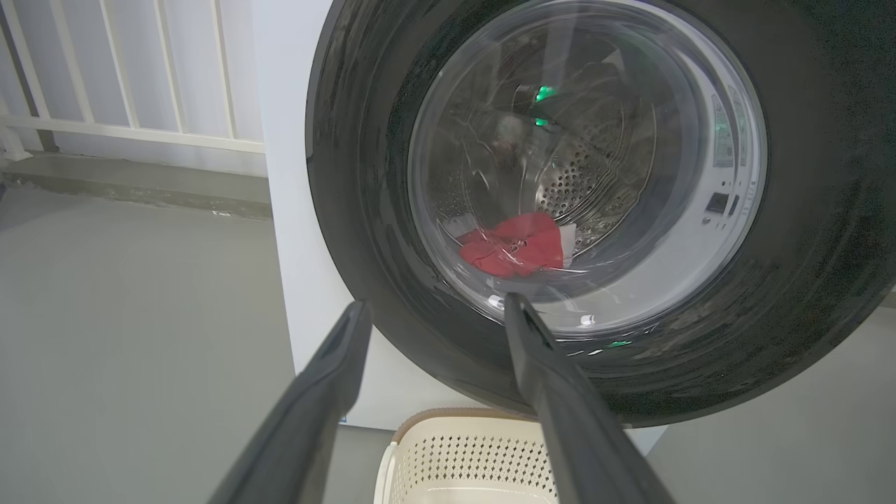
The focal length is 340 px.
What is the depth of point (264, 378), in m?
0.576
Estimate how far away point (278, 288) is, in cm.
76.3
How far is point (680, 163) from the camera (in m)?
0.334
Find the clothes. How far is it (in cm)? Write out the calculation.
Location: (518, 246)
Endpoints: (505, 221), (517, 274)
Size in pixels = √((517 − 505)² + (274 − 221)²) = 54 px
Physical size ≈ 6.7 cm
Depth = focal length × physical size ÷ size in pixels = 340 × 6.7 ÷ 54 = 42.2 cm
